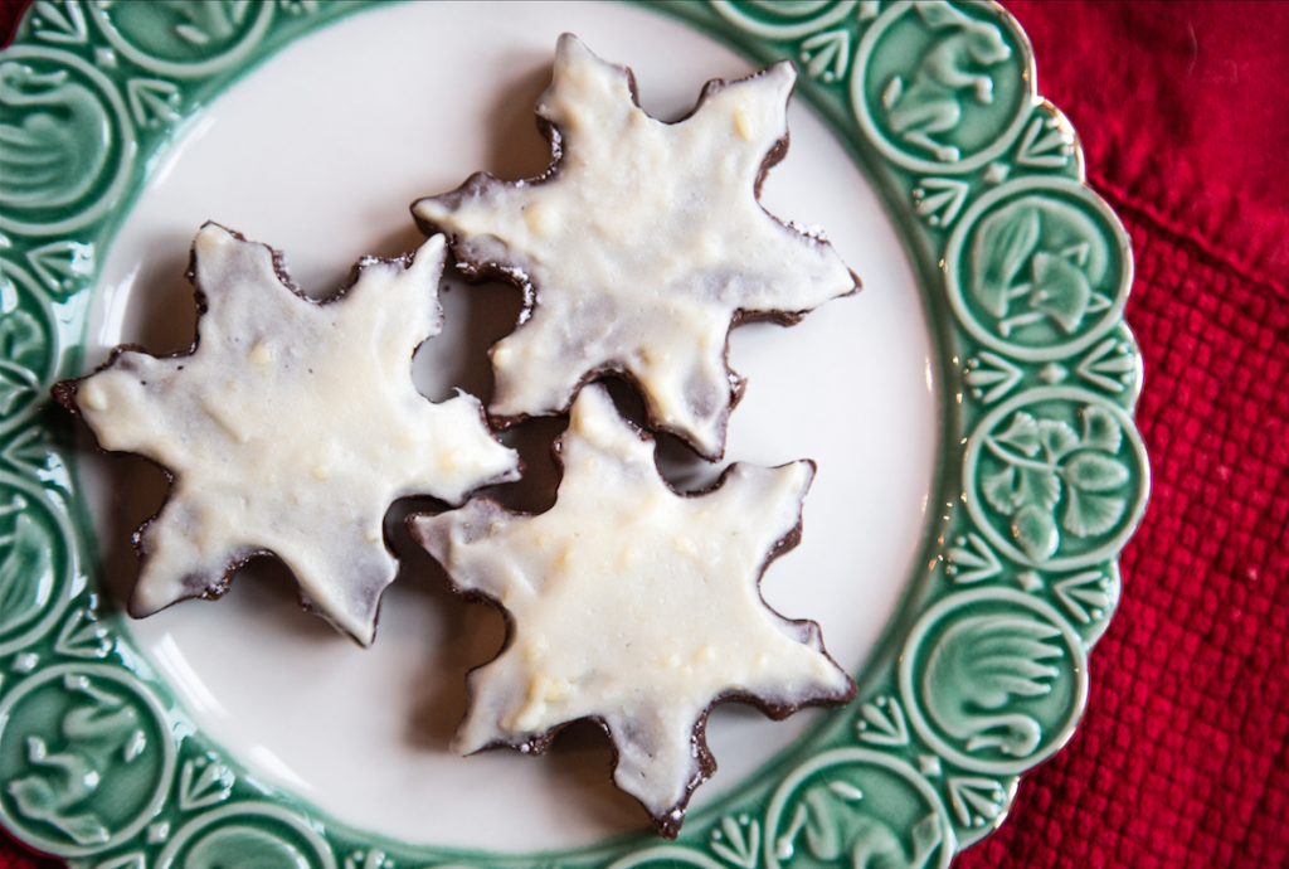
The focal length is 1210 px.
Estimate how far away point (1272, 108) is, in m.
0.242
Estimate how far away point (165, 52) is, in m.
0.223
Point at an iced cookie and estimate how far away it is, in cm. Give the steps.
Position in the image: (290, 428)
Endpoints: (136, 537), (441, 324)
Apparent size = √((441 − 136)² + (537 − 324)²) = 372 px
Physical size ≈ 6.5 cm
Depth = focal length × physical size ÷ apparent size = 1210 × 6.5 ÷ 372 = 21.1 cm
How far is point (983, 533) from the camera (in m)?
0.227
